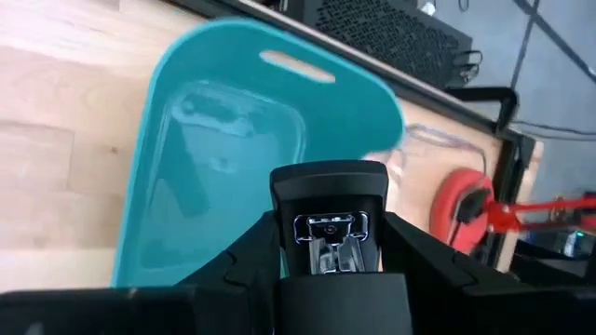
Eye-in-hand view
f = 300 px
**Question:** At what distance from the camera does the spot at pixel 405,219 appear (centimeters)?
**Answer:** 45.2 centimeters.

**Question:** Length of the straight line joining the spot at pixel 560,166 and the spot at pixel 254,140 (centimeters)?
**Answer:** Close to 310.7 centimeters.

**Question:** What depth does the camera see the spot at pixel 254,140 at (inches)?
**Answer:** Somewhere near 11.8 inches.

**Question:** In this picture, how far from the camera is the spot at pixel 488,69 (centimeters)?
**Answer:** I'd estimate 184.5 centimeters.

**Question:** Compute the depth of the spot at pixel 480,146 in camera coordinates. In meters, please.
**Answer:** 0.514 meters, roughly.

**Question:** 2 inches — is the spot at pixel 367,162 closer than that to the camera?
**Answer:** No.

